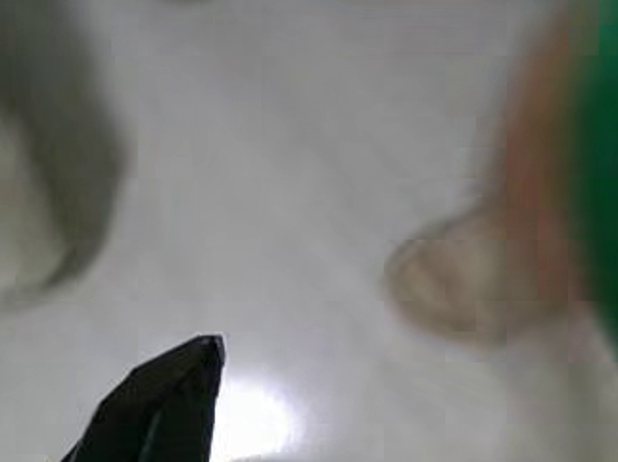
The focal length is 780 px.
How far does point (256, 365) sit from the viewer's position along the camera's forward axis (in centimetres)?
63.5

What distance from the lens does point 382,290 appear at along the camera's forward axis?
63.2cm

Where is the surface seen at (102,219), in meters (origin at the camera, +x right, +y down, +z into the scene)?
(-0.169, -0.009, 0.663)

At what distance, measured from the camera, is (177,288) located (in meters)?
0.652

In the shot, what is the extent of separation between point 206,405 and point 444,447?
0.537 metres

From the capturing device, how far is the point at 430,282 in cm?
60.2

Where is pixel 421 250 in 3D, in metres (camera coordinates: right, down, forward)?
(0.090, 0.016, 0.611)

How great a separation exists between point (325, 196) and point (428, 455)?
231mm

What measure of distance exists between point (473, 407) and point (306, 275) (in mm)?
174

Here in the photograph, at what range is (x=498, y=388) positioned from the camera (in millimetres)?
607

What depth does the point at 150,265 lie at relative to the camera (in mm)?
663

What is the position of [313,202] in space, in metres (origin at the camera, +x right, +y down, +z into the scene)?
(0.005, -0.024, 0.664)

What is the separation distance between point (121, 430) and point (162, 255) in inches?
23.17

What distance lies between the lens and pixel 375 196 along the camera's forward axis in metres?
0.661

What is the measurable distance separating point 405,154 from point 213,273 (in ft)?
0.628

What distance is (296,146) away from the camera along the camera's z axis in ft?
2.226

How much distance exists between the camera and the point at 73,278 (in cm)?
65.3
